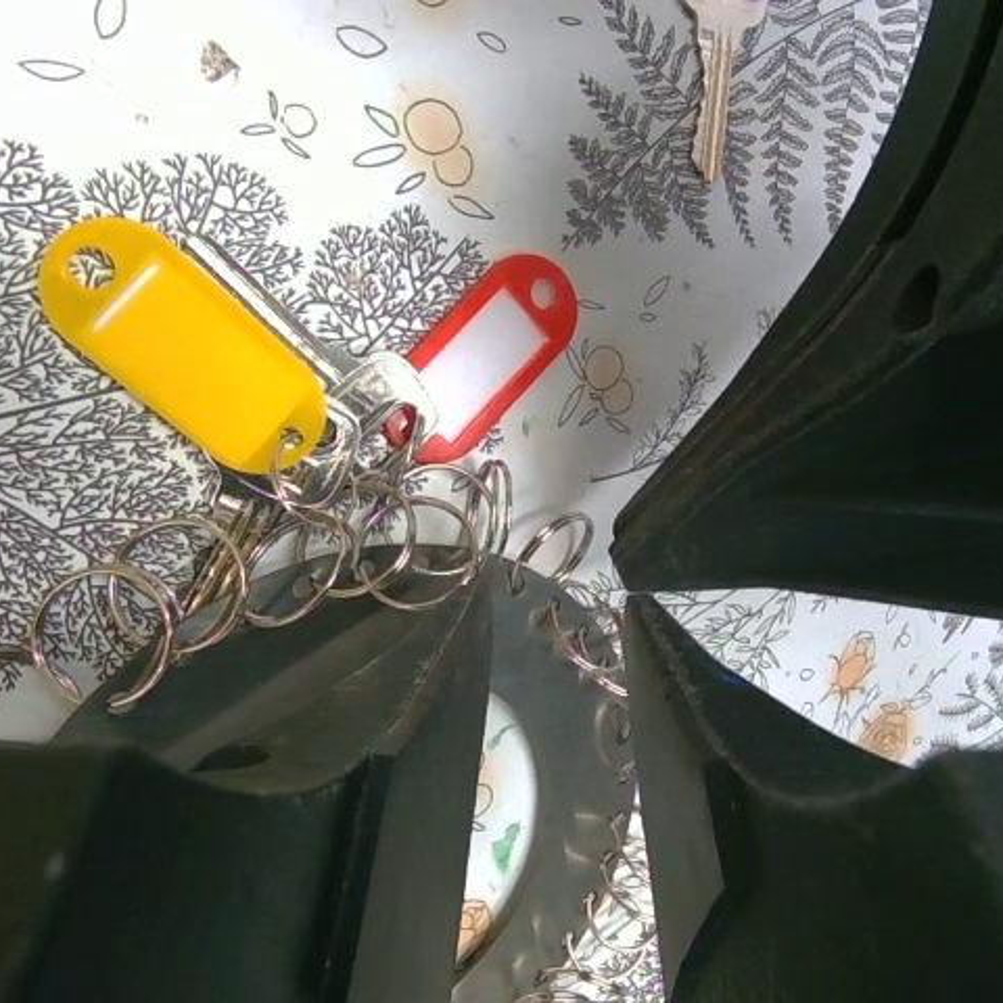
point-to-point distance the silver key near (715,47)–the yellow-tagged key near (164,329): 13.1 cm.
the yellow-tagged key near (164,329) aperture needed: 2.2 cm.
measured depth of the red tag near (510,324): 16.6 cm.
